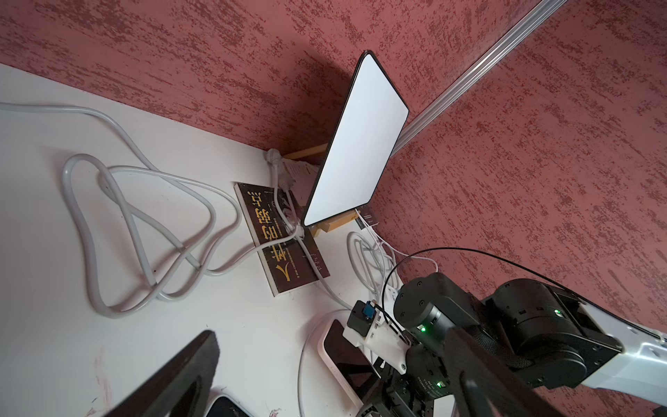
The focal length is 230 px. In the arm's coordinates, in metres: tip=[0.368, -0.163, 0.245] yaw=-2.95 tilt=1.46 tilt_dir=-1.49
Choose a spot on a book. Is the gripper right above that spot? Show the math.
Book: at (286, 264)
Going straight down, the gripper lands: below the image
Offset right in the image ≈ 0.095 m
Offset up in the image ≈ 0.230 m
Image right, in the arm's axes = (cos(yaw), sin(yaw)) = (cos(-2.95), sin(-2.95)) = (-0.982, -0.190)
Image up, in the arm's axes = (-sin(yaw), cos(yaw)) = (0.190, -0.982)
Move = offset right × image right + offset up × image up = 0.095 × (-0.982, -0.190) + 0.230 × (0.190, -0.982) = (-0.050, -0.244) m
Goal = tip + move = (0.368, -0.163) + (-0.050, -0.244) = (0.318, -0.407) m
Distance to move = √((-0.050)² + (-0.244)²) = 0.249 m
Lined up (within 0.02 m)? 0.249 ≥ 0.02, so no
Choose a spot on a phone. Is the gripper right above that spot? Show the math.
Phone: at (346, 361)
Going straight down, the gripper lands: below the image
Offset right in the image ≈ 0.222 m
Offset up in the image ≈ 0.116 m
Image right, in the arm's axes = (cos(yaw), sin(yaw)) = (cos(-2.95), sin(-2.95)) = (-0.982, -0.190)
Image up, in the arm's axes = (-sin(yaw), cos(yaw)) = (0.190, -0.982)
Move = offset right × image right + offset up × image up = 0.222 × (-0.982, -0.190) + 0.116 × (0.190, -0.982) = (-0.196, -0.156) m
Goal = tip + move = (0.368, -0.163) + (-0.196, -0.156) = (0.172, -0.319) m
Distance to move = √((-0.196)² + (-0.156)²) = 0.251 m
Lined up (within 0.02 m)? 0.251 ≥ 0.02, so no
